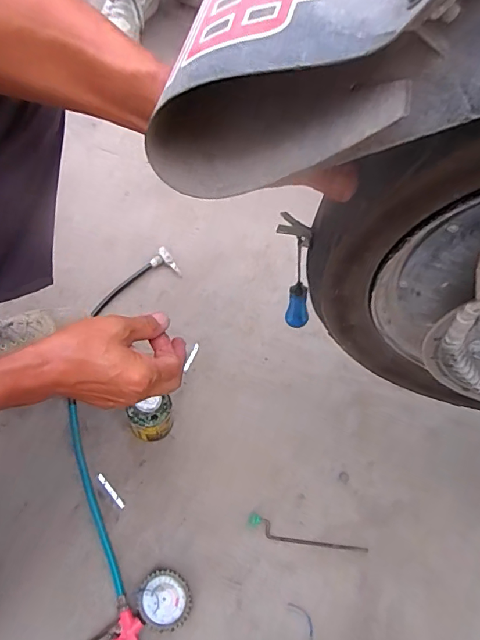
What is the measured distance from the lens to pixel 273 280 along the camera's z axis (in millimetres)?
812

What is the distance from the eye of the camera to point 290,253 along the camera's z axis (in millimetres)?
840

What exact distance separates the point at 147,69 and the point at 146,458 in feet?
1.618

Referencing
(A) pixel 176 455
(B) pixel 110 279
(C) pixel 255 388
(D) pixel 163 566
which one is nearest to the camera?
(D) pixel 163 566

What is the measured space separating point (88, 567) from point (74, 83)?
0.557 m

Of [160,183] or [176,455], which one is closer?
[176,455]

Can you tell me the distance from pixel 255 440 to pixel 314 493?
11.3 cm

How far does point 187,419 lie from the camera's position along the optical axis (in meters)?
0.661

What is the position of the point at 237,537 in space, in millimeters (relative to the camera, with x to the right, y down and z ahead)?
(-8, 316, 583)

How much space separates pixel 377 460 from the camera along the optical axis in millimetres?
682

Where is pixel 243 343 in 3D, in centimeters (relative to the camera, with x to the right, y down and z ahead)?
(-0.3, 5.2, 74.5)

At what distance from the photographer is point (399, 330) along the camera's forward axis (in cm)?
46.2

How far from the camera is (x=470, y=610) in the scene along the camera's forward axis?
58.6 centimetres

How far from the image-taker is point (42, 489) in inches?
22.53

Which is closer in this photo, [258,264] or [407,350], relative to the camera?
[407,350]

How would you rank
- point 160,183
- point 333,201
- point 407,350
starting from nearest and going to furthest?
point 333,201, point 407,350, point 160,183

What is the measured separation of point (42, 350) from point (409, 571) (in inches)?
22.59

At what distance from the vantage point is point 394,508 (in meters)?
0.641

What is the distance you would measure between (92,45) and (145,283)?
0.482 m

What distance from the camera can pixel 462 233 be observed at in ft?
1.140

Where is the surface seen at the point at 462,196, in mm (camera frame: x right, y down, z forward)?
(131, -69, 311)

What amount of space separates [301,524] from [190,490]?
165mm

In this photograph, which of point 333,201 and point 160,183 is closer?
point 333,201
